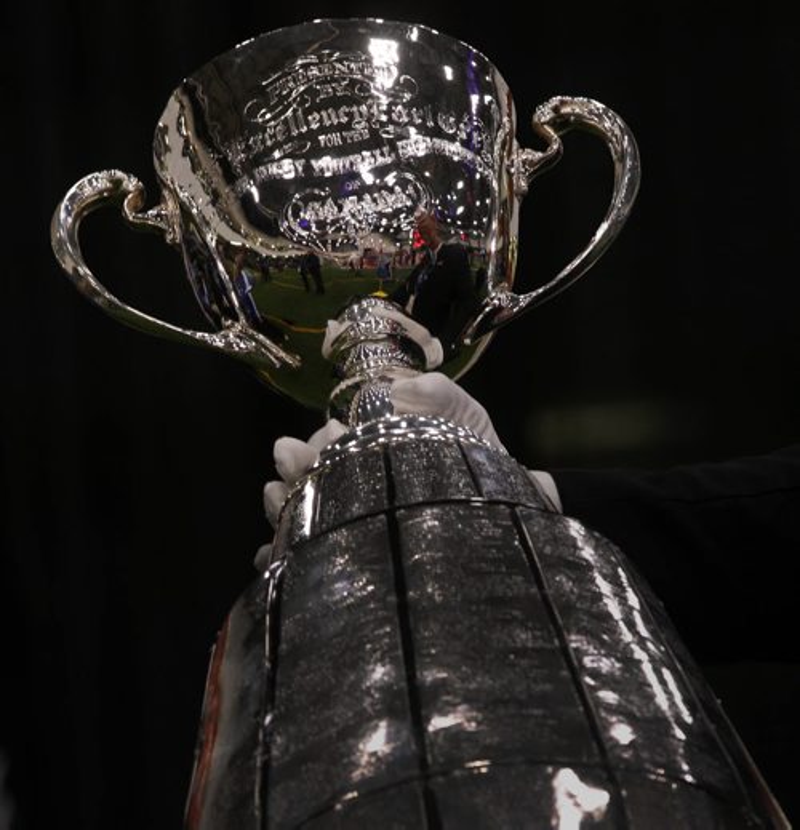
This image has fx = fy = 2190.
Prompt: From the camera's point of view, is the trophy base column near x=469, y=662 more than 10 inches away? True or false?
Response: true

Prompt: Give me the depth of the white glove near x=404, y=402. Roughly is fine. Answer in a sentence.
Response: The white glove near x=404, y=402 appears at a camera distance of 117 centimeters.

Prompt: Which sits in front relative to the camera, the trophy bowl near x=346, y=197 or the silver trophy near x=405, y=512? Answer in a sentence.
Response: From the camera's viewpoint, the closer of the trophy bowl near x=346, y=197 and the silver trophy near x=405, y=512 is the silver trophy.

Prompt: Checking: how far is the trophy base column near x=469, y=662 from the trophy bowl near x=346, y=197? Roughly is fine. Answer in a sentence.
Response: As the crow flies, the trophy base column near x=469, y=662 to the trophy bowl near x=346, y=197 is 51 centimeters.

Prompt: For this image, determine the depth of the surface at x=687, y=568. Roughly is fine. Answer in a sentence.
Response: The distance between the lens and the surface at x=687, y=568 is 159 centimeters.

